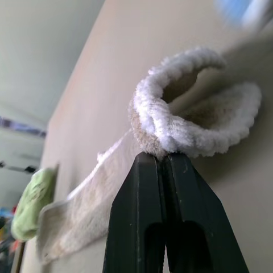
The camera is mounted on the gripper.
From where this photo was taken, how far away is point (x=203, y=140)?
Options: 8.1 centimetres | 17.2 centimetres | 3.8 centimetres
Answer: 8.1 centimetres
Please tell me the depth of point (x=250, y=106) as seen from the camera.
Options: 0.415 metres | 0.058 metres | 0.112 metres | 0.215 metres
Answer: 0.112 metres
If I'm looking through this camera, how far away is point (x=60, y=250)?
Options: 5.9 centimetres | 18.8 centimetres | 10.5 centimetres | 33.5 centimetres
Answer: 33.5 centimetres
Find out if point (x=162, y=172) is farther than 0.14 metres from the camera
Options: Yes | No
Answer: No
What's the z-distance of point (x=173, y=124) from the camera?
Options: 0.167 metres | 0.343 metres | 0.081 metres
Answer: 0.081 metres
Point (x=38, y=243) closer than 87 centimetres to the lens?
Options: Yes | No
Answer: Yes
